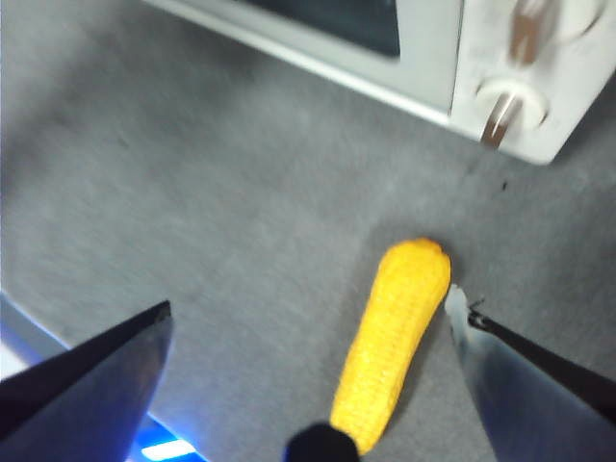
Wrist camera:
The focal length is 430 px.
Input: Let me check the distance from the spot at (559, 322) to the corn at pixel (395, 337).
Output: 0.099 m
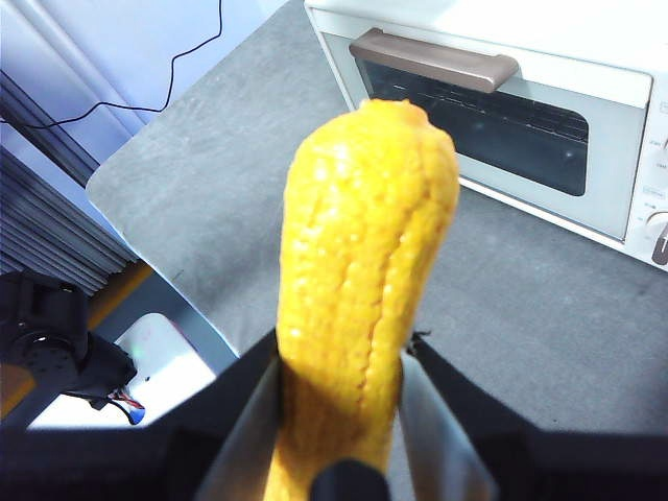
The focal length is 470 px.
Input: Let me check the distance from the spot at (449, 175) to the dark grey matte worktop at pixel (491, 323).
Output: 0.343 m
